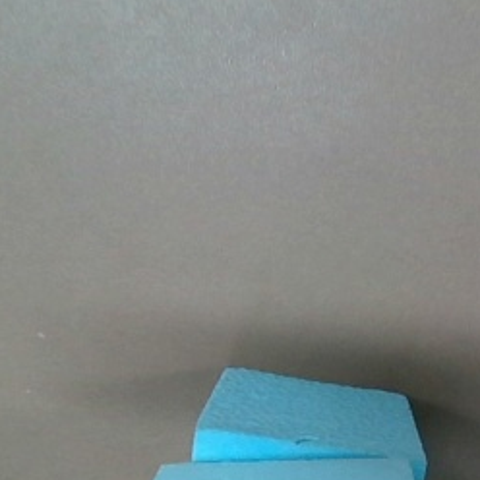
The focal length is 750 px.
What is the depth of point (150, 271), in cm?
23.4
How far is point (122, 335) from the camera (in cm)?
23.7
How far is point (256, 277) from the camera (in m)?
0.235
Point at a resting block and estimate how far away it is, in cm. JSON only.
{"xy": [264, 415], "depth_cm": 19.9}
